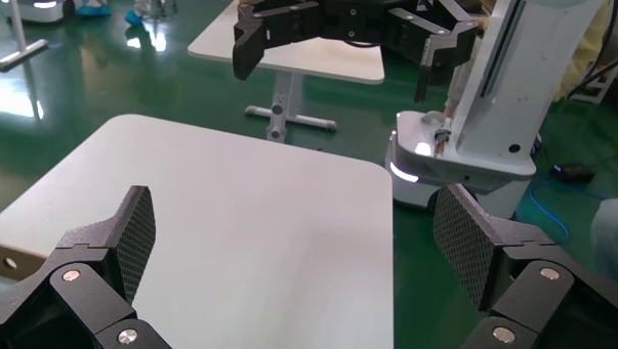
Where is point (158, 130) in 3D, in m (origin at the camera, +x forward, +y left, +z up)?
(0.914, 0.319, 0.093)

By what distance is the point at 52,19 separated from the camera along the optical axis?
352.6 centimetres

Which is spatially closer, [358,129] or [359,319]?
[359,319]

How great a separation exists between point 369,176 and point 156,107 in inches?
80.75

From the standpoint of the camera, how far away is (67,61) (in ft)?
9.807

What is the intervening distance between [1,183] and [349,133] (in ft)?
6.075

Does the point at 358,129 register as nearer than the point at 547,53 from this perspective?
No

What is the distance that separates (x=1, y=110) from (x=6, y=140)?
1.164 feet

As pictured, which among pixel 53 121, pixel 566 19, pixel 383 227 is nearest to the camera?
pixel 383 227

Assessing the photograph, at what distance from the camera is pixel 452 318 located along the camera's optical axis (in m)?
1.694

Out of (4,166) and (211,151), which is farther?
(4,166)

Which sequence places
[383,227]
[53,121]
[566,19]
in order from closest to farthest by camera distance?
[383,227] → [566,19] → [53,121]

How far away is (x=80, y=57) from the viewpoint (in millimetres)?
3085

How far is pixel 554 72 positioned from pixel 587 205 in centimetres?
104.9

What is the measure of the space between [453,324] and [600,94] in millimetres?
2948

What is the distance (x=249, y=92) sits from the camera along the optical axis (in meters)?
2.928

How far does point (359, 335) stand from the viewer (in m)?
0.564

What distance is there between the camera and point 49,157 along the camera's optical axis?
2.062 metres

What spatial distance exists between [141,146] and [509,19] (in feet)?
4.696

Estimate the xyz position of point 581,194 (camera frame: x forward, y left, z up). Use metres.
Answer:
(2.540, -1.451, -0.109)

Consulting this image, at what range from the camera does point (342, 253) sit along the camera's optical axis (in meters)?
0.681

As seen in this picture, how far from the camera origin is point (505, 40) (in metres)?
1.721

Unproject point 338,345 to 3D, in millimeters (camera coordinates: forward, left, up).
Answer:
(545, -34, -207)
